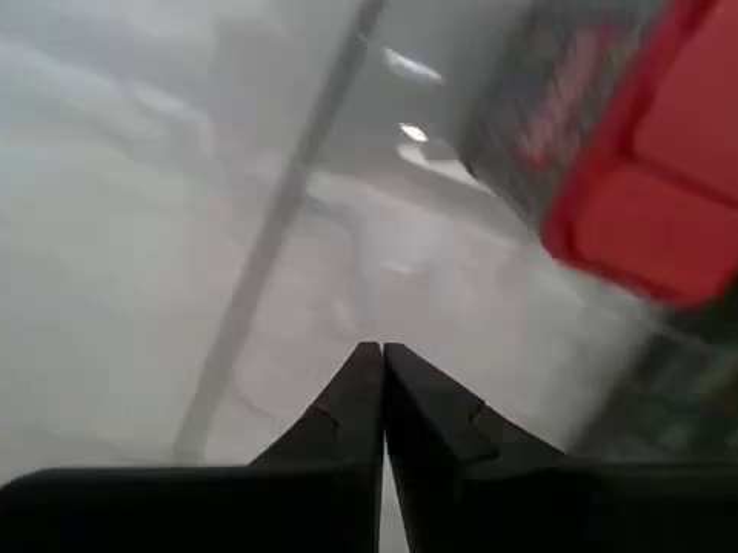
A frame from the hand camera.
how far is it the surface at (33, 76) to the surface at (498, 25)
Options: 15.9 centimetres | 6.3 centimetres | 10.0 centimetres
15.9 centimetres
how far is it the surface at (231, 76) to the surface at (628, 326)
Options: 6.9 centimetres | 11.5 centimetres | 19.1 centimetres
19.1 centimetres
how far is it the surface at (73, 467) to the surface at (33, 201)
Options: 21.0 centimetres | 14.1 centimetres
14.1 centimetres
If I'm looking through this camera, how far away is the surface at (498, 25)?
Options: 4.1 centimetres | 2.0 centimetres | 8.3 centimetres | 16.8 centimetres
16.8 centimetres
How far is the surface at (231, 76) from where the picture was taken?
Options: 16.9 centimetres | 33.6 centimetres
16.9 centimetres
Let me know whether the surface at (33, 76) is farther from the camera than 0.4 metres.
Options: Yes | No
No
